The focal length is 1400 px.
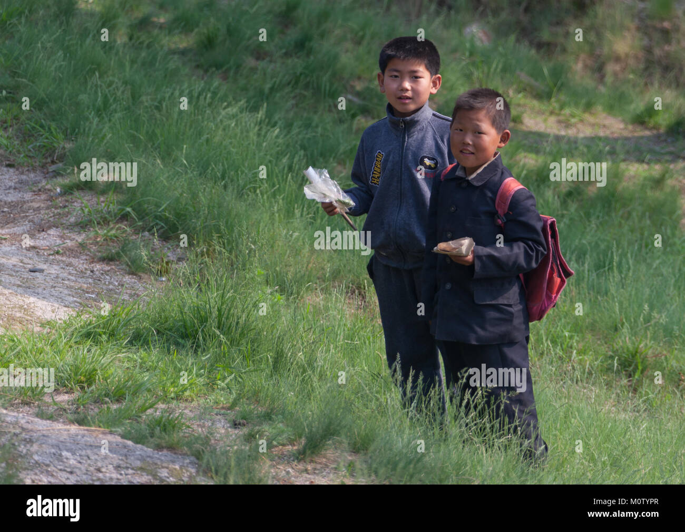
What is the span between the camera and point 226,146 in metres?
12.4

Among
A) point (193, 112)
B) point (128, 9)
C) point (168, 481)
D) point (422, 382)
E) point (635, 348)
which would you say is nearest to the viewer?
point (168, 481)

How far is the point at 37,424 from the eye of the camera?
5414 mm

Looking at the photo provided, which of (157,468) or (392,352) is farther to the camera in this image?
(392,352)

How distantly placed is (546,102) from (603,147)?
2.28m

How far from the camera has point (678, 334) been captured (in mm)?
10500

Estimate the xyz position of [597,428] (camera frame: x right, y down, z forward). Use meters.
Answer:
(1.34, 0.85, 7.35)

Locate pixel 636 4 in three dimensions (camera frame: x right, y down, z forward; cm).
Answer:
(458, -407, 2183)

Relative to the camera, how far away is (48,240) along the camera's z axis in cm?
1034

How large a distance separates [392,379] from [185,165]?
576 centimetres

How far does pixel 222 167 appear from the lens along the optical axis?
1195cm

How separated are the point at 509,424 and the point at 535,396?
2215 mm

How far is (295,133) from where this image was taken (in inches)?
554

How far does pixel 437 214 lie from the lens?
5.65 metres

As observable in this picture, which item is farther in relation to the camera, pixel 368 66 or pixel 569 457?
pixel 368 66

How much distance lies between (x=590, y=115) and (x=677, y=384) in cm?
957

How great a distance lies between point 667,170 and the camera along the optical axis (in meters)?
16.0

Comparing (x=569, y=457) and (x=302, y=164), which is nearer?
(x=569, y=457)

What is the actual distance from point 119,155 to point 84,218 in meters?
0.98

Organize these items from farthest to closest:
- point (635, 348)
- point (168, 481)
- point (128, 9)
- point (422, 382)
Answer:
point (128, 9)
point (635, 348)
point (422, 382)
point (168, 481)

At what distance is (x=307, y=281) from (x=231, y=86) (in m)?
5.54

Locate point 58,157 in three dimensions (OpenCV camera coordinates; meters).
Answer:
(-2.48, -0.94, 12.25)

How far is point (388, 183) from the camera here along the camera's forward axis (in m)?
6.14
